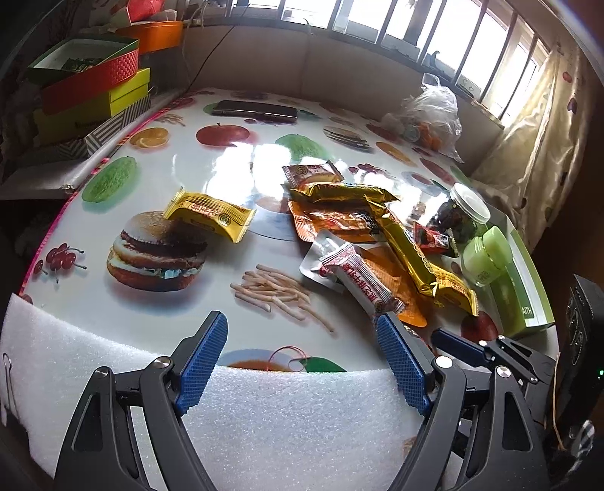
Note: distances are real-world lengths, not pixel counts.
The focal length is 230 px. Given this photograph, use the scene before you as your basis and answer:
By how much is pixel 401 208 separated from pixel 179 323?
28.2cm

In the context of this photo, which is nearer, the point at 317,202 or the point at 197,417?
the point at 197,417

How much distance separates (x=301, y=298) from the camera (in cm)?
17.5

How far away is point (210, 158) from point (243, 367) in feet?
0.79

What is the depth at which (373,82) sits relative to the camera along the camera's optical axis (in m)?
0.50

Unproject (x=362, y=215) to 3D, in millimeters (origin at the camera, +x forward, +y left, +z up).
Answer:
(243, -67, 41)

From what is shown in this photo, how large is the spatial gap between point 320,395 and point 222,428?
0.215ft

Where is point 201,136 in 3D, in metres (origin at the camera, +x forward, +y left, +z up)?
(0.290, 0.147, 0.173)

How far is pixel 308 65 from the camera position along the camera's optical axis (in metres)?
0.47

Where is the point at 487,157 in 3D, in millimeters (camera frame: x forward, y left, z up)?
(598, -696, 359)

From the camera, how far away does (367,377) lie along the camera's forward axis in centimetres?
14.3

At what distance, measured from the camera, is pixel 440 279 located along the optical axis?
0.20 metres

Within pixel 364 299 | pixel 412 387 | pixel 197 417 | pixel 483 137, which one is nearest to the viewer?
pixel 412 387

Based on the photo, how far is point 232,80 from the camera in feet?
1.54

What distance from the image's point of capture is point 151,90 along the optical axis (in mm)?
381

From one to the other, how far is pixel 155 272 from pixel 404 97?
730mm

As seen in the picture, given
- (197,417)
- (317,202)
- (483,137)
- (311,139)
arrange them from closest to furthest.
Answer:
(197,417)
(317,202)
(311,139)
(483,137)

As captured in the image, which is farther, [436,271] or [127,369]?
[436,271]

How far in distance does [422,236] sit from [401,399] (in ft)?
0.58

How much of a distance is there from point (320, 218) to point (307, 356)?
130mm

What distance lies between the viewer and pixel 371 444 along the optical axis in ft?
0.36

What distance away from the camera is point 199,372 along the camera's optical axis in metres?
0.08

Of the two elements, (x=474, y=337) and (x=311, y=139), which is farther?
(x=311, y=139)
